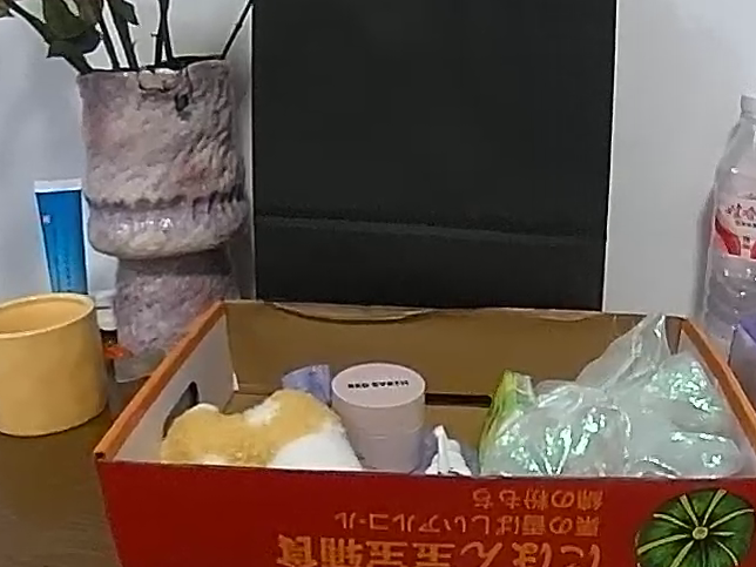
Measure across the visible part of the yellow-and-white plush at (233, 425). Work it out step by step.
Actual size: about 9.9 cm
Opposite edges: (172, 423), (344, 431)
Size in pixels = sqrt((344 - 172)^2 + (431 - 423)^2) = 172 px
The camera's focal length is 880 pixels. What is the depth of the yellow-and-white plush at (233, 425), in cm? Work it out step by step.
Depth = focal length * actual size / size in pixels = 880 * 9.9 / 172 = 50.7 cm
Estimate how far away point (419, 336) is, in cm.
60.7
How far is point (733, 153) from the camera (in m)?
0.611
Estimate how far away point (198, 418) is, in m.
0.485
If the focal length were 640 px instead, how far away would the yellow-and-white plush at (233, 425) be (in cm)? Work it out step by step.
Depth = focal length * actual size / size in pixels = 640 * 9.9 / 172 = 36.8 cm
